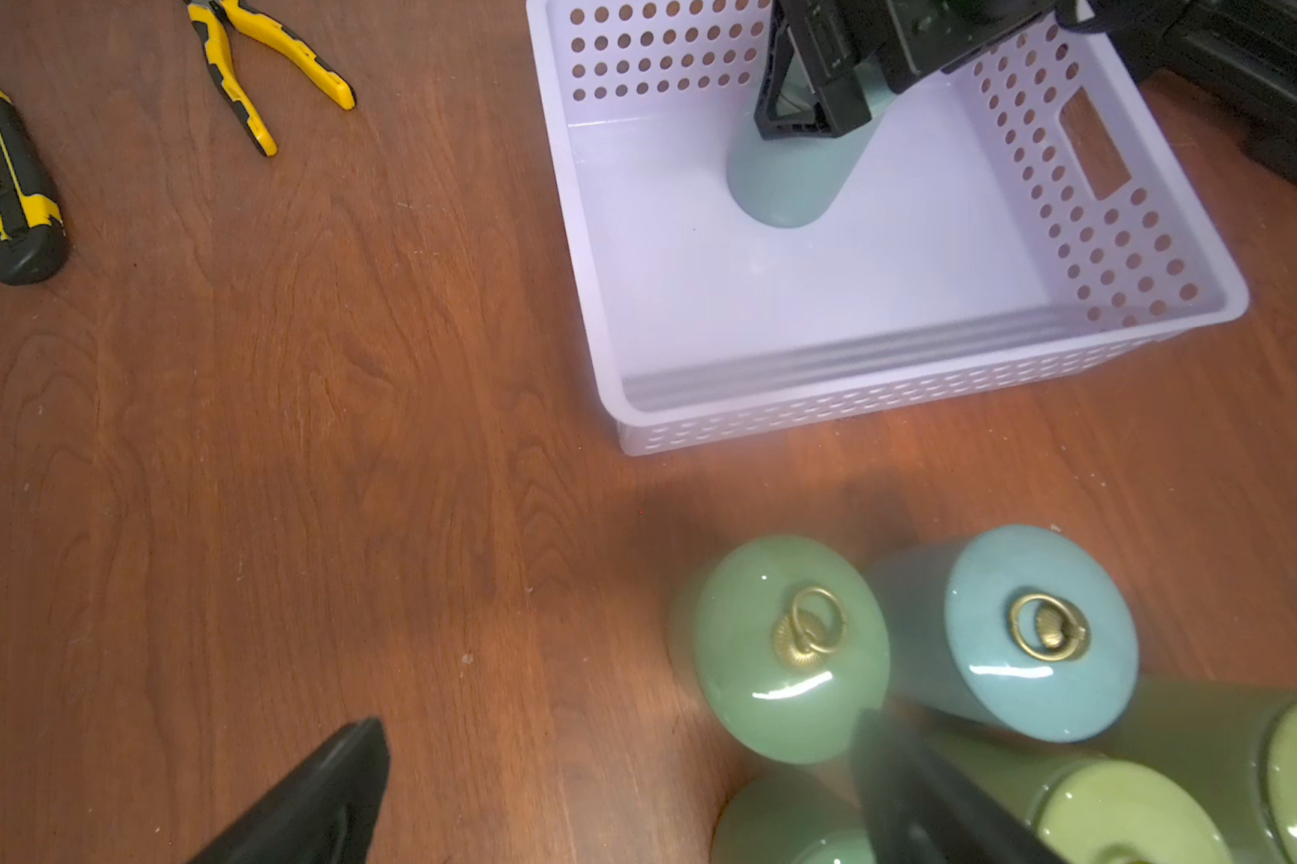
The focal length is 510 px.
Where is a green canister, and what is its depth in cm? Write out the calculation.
Location: (777, 624)
Edges: (716, 715), (862, 579)
Size in the image = √((862 - 716)² + (715 - 579)²) = 200 px
Real size ≈ 7.7 cm
Depth = focal length · real size / size in the image = 510 · 7.7 / 200 = 19.6 cm
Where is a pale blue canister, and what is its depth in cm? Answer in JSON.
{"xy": [1007, 614], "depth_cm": 19.9}
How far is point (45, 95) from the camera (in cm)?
34.3
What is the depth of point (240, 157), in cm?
33.9
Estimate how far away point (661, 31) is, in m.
0.319
